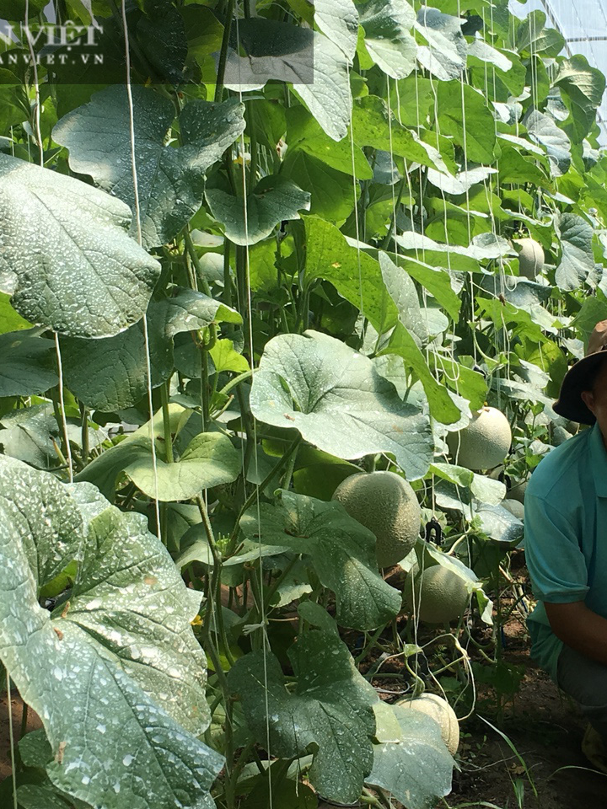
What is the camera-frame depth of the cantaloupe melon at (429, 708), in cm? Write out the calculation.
Opposite edges: (398, 701), (455, 753)
Real size across the line of sight: about 14.1 cm
Apparent size = sqrt((455 - 398)^2 + (753 - 701)^2) = 77 px
Focal length: about 1020 px
Depth = focal length * real size / apparent size = 1020 * 14.1 / 77 = 186.8 cm
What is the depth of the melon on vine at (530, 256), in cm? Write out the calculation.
Opposite edges: (529, 237), (529, 279)
Real size across the line of sight: about 13.6 cm
Apparent size = 279 - 237 = 42 px
Depth = focal length * real size / apparent size = 1020 * 13.6 / 42 = 330.3 cm
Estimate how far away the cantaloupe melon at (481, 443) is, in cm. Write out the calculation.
Opposite edges: (484, 406), (484, 470)
Real size across the line of sight: about 14.9 cm
Apparent size = 470 - 406 = 64 px
Depth = focal length * real size / apparent size = 1020 * 14.9 / 64 = 237.5 cm
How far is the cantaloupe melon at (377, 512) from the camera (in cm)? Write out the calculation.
Opposite edges: (351, 475), (406, 556)
Real size across the line of sight: about 15.1 cm
Apparent size = sqrt((406 - 351)^2 + (556 - 475)^2) = 98 px
Depth = focal length * real size / apparent size = 1020 * 15.1 / 98 = 157.2 cm
